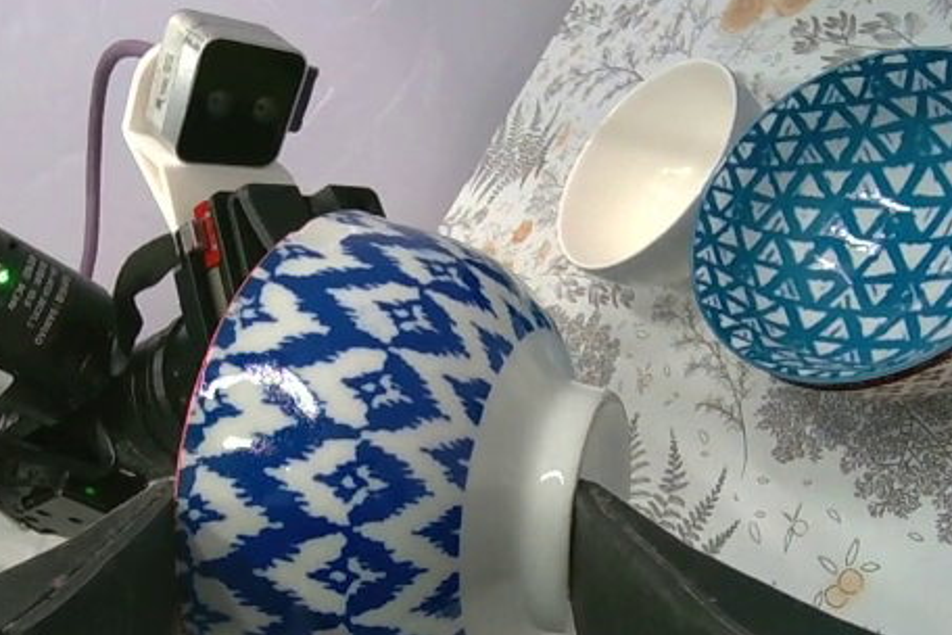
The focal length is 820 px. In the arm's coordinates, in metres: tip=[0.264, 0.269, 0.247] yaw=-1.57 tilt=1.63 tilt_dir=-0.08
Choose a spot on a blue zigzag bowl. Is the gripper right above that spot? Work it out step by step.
Blue zigzag bowl: pixel (389, 427)
Going straight down, the gripper lands at: (379, 499)
Error right in the picture ≈ 0.021 m
Error up in the picture ≈ -0.005 m (as if seen from straight overhead; perspective puts the point's pixel above the landing spot)
Picture right, in the arm's axes = (cos(yaw), sin(yaw)) = (cos(-1.57), sin(-1.57)) = (0.001, -1.000)
Picture up, in the arm's axes = (-sin(yaw), cos(yaw)) = (1.000, 0.001)
Move = error right * picture right + error up * picture up = 0.021 * (0.001, -1.000) + (-0.005) * (1.000, 0.001) = (-0.005, -0.021) m
Target = tip + move = (0.264, 0.269) + (-0.005, -0.021) = (0.259, 0.248) m
Length of the move = sqrt((-0.005)^2 + (-0.021)^2) = 0.022 m
Lined up (within 0.02 m)? 0.022 >= 0.02, so no
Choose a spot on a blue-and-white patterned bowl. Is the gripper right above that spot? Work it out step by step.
Blue-and-white patterned bowl: pixel (875, 222)
Going straight down, the gripper lands at: (379, 499)
Error right in the picture ≈ 0.065 m
Error up in the picture ≈ 0.177 m
Picture right, in the arm's axes = (cos(yaw), sin(yaw)) = (cos(-1.57), sin(-1.57)) = (0.001, -1.000)
Picture up, in the arm's axes = (-sin(yaw), cos(yaw)) = (1.000, 0.001)
Move = error right * picture right + error up * picture up = 0.065 * (0.001, -1.000) + 0.177 * (1.000, 0.001) = (0.177, -0.065) m
Target = tip + move = (0.264, 0.269) + (0.177, -0.065) = (0.441, 0.204) m
Length of the move = sqrt(0.177^2 + (-0.065)^2) = 0.189 m
Lined up (within 0.02 m)? 0.189 >= 0.02, so no
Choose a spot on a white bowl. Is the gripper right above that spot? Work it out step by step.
White bowl: pixel (644, 170)
Going straight down, the gripper lands at: (379, 499)
Error right in the picture ≈ -0.009 m (as if seen from straight overhead; perspective puts the point's pixel right of the landing spot)
Error up in the picture ≈ 0.324 m
Picture right, in the arm's axes = (cos(yaw), sin(yaw)) = (cos(-1.57), sin(-1.57)) = (0.001, -1.000)
Picture up, in the arm's axes = (-sin(yaw), cos(yaw)) = (1.000, 0.001)
Move = error right * picture right + error up * picture up = -0.009 * (0.001, -1.000) + 0.324 * (1.000, 0.001) = (0.324, 0.009) m
Target = tip + move = (0.264, 0.269) + (0.324, 0.009) = (0.588, 0.278) m
Length of the move = sqrt(0.324^2 + 0.009^2) = 0.324 m
Lined up (within 0.02 m)? 0.324 >= 0.02, so no
